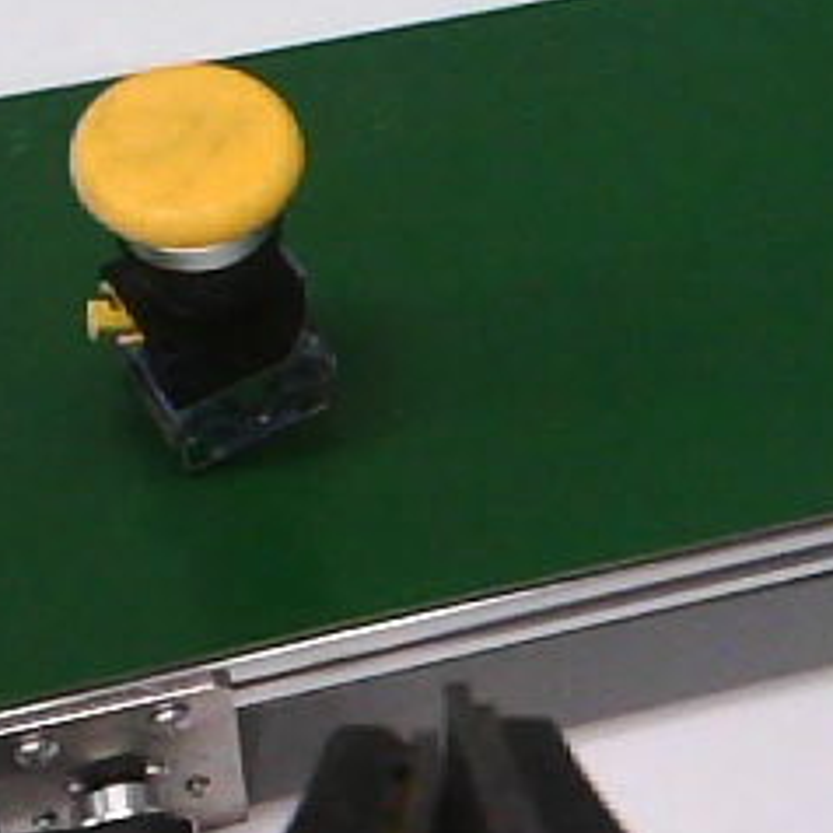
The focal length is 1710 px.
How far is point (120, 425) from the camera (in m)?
0.340
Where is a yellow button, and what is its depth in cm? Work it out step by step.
Location: (187, 152)
Edge pixels: (71, 157), (302, 157)
Span in the image = 302 − 71 = 231 px
Actual span ≈ 3.8 cm
Distance from the camera = focal length × actual span / span in the image = 1710 × 3.8 / 231 = 28.1 cm
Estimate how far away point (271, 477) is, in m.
0.334
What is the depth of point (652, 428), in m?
0.341
